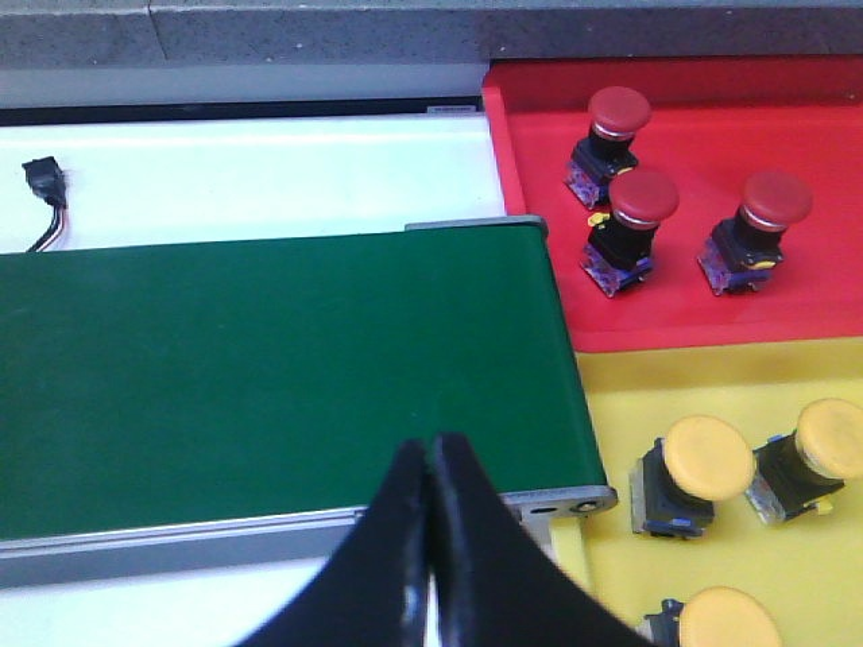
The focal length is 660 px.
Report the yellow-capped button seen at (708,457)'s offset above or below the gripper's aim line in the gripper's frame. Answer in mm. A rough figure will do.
Down by 88 millimeters.

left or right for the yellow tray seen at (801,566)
Right.

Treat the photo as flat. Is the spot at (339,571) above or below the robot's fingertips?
Below.

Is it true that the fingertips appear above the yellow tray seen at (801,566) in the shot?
Yes.

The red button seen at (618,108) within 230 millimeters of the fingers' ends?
No.

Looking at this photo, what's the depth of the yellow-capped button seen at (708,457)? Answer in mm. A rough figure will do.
Roughly 284 millimeters.

